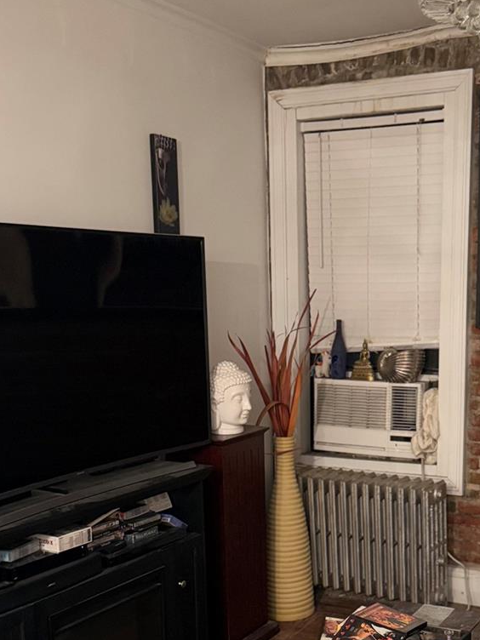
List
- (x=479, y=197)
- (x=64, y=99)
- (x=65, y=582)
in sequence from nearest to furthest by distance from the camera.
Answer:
(x=65, y=582)
(x=64, y=99)
(x=479, y=197)

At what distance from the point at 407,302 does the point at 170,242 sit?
4.37 feet

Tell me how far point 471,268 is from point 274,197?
105 centimetres

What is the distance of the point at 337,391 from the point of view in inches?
177

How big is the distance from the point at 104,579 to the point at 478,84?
2639 millimetres

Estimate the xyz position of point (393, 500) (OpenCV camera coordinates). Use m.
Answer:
(0.71, 0.83, 4.15)

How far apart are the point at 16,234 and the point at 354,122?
81.8 inches

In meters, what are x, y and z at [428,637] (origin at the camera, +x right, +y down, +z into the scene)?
(0.53, 0.89, 2.46)

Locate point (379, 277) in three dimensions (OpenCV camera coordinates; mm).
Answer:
(665, -199, 4400)

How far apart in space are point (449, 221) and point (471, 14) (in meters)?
1.78

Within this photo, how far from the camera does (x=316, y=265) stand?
15.0 feet

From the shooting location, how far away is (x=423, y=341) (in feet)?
14.1

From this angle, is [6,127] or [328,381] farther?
[328,381]

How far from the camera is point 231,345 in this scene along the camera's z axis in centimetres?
428

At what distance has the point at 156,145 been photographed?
12.5 ft

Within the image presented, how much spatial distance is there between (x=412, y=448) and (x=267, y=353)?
85 centimetres

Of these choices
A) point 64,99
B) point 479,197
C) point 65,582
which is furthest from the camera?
point 479,197

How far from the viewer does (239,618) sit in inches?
146

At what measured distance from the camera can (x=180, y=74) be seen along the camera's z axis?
4.01 meters

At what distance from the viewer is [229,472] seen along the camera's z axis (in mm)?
3717

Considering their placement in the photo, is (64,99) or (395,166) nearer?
(64,99)

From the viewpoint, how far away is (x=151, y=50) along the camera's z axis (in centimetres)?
384

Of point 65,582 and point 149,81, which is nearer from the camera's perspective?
point 65,582
